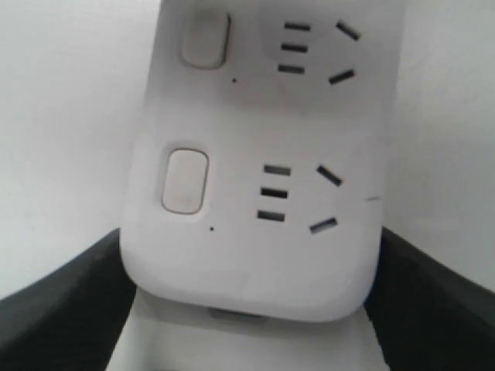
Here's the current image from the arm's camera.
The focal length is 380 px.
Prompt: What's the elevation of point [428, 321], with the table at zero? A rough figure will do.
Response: ~39 millimetres

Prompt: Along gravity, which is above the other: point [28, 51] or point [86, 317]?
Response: point [86, 317]

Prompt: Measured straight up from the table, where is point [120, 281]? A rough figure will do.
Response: ~23 millimetres

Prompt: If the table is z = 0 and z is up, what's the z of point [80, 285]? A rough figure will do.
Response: ~43 millimetres

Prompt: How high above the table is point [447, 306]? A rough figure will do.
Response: ~46 millimetres

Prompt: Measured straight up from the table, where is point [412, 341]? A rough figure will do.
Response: ~32 millimetres

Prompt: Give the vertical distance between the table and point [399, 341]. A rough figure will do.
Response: ~26 millimetres

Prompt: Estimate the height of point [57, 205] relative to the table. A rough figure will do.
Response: ~0 millimetres

